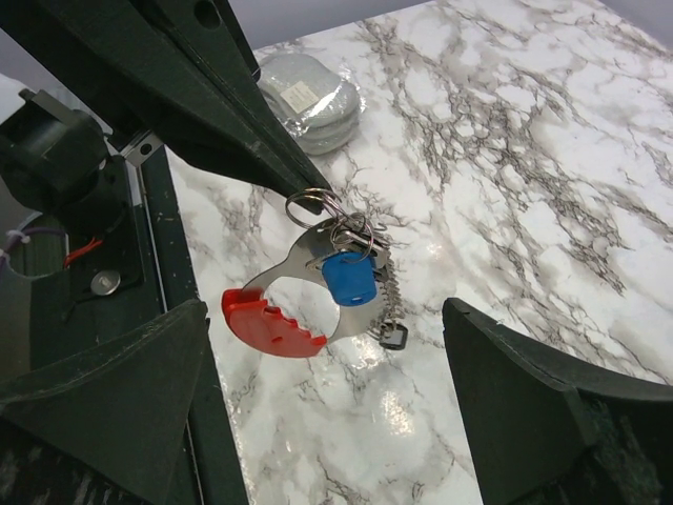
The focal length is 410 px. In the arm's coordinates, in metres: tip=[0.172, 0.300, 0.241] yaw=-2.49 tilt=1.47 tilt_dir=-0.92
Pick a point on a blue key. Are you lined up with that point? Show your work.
Blue key: at (351, 284)
Spot straight below the gripper: (343, 434)
Gap right in the image ≈ 0.010 m
Gap up in the image ≈ 0.024 m
Image right, in the arm's axes = (cos(yaw), sin(yaw)) = (cos(-2.49), sin(-2.49)) = (-0.795, -0.606)
Image up, in the arm's axes = (-sin(yaw), cos(yaw)) = (0.606, -0.795)
Move = gap right × image right + gap up × image up = 0.010 × (-0.795, -0.606) + 0.024 × (0.606, -0.795) = (0.007, -0.025) m
New position = tip + move = (0.172, 0.300) + (0.007, -0.025) = (0.179, 0.275) m
Length of the move = √(0.007² + (-0.025)²) = 0.026 m
Lined up (within 0.02 m)? 0.026 ≥ 0.02, so no
